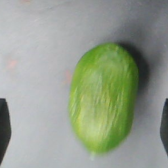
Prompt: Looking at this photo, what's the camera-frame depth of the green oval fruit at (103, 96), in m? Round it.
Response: Depth: 0.20 meters.

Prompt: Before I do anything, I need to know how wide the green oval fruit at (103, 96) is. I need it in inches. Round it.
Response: 2 inches wide.

